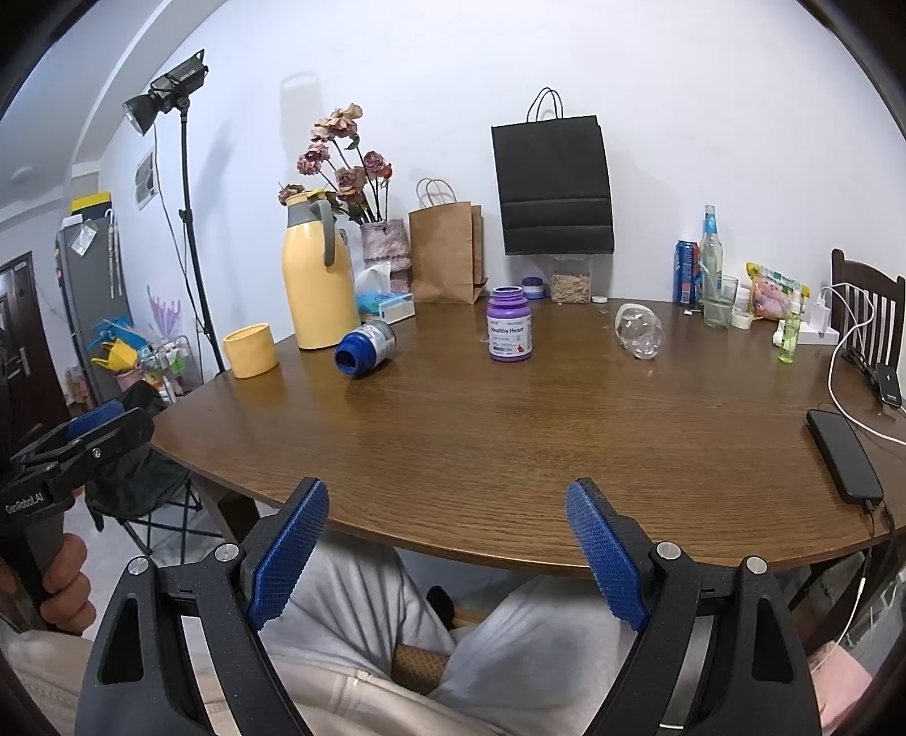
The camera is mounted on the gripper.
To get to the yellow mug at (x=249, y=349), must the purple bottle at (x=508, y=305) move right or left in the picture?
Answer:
Left
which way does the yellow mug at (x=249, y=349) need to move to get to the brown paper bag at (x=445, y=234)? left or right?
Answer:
Right
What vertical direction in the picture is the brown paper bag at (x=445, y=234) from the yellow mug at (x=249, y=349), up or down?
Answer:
Up
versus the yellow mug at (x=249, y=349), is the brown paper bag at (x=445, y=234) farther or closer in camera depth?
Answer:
Farther
